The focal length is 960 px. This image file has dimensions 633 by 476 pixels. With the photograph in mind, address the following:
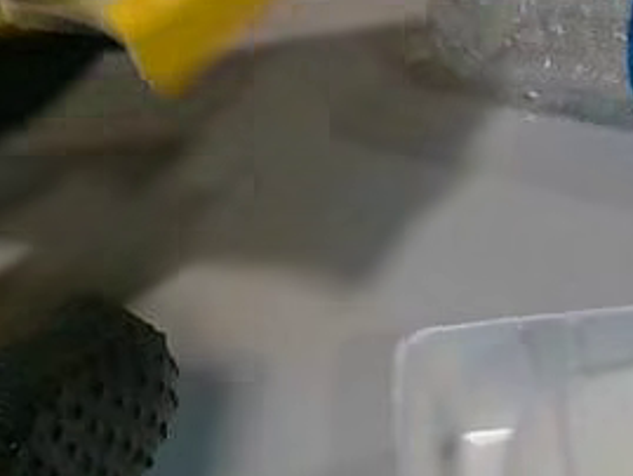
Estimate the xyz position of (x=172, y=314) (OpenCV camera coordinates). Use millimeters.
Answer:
(-34, 18, 229)

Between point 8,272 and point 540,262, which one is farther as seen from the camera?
point 8,272

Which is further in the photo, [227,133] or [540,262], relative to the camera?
[227,133]

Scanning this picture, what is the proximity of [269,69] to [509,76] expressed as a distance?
85mm

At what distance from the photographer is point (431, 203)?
23.0cm

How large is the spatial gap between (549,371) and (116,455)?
0.106 meters

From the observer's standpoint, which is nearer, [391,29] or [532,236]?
[532,236]

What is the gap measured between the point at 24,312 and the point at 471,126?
0.126m

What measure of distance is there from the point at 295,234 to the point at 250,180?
0.101 feet

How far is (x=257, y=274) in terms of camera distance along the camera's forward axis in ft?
0.755

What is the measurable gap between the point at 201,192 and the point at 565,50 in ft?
0.342

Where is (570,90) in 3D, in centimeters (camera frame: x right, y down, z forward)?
(6.5, -3.8, 23.7)

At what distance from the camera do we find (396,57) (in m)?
0.284

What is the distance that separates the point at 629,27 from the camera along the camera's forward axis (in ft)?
0.690

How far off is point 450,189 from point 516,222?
23 millimetres

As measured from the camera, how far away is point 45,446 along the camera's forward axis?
0.075 meters

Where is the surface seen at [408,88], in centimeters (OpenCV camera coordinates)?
(2.7, -4.3, 27.1)

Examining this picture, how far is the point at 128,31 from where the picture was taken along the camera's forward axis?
155 millimetres

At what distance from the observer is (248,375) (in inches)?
8.08

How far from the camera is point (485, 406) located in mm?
174

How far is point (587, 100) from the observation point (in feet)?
0.773
